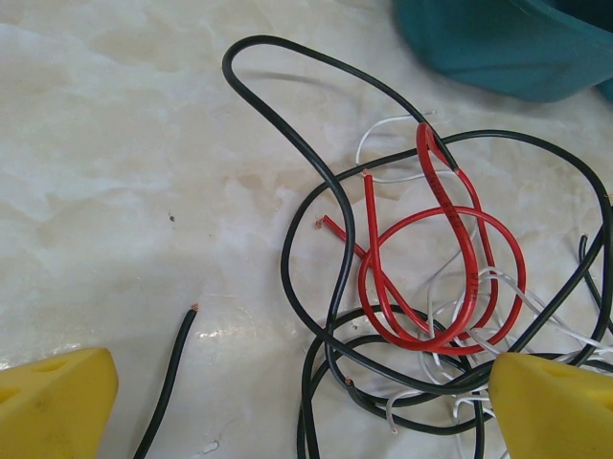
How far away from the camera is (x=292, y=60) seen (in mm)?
185

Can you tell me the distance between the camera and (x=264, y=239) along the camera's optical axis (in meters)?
0.157

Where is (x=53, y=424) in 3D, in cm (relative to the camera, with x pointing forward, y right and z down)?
(7.2, -4.8, 3.7)

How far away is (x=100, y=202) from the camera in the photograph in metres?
0.137

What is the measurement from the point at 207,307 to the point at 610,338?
0.769 feet

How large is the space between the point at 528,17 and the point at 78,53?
18.7 centimetres

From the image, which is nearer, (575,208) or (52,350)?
(52,350)

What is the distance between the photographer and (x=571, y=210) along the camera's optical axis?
236 millimetres

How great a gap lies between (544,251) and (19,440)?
9.70 inches

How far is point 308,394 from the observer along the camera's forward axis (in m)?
0.145

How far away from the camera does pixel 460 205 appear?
0.662 ft

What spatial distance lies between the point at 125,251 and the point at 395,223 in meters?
0.120

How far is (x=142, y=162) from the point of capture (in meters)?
0.146

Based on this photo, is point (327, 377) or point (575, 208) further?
point (575, 208)

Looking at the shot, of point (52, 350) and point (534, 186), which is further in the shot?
point (534, 186)

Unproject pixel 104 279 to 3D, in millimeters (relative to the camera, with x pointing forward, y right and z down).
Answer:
(132, -69, 17)

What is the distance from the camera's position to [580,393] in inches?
2.74

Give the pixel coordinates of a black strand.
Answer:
(172, 378)
